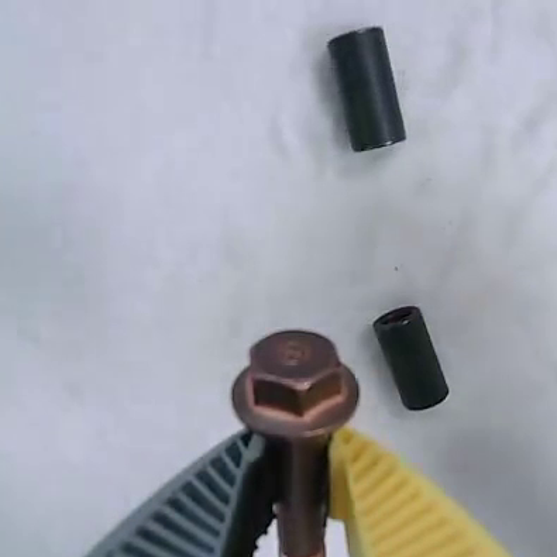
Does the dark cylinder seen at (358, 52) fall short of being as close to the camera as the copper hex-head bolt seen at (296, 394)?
yes
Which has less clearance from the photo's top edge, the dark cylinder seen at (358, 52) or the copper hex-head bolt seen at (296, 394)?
the dark cylinder
